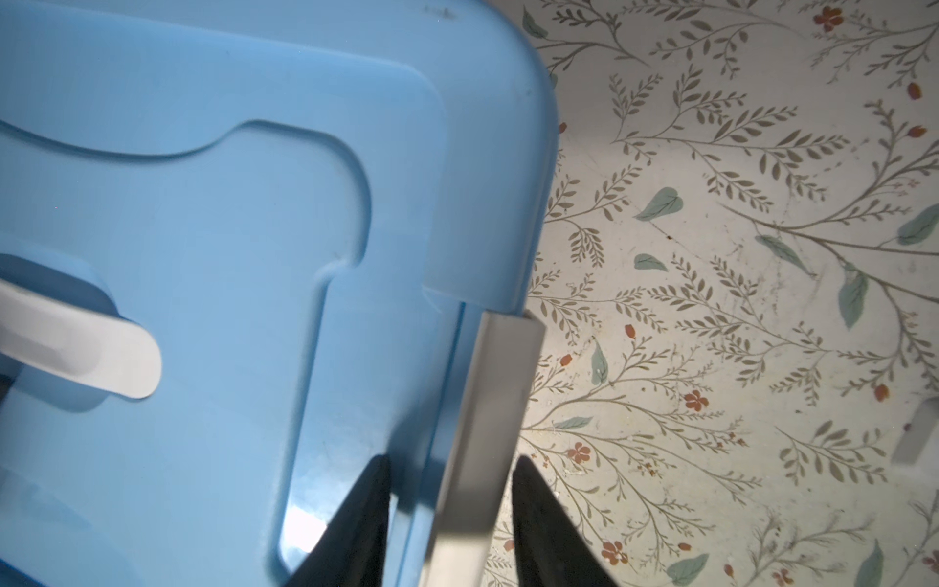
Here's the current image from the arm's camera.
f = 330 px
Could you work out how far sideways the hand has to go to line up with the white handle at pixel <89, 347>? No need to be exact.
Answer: left by 122 mm
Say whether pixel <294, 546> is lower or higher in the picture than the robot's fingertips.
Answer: lower
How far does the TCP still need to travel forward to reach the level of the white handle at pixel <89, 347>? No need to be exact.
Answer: 30 mm
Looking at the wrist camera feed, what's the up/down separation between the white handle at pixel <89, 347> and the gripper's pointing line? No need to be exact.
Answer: up by 20 mm
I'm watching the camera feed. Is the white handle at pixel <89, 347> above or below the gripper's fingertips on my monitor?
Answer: above
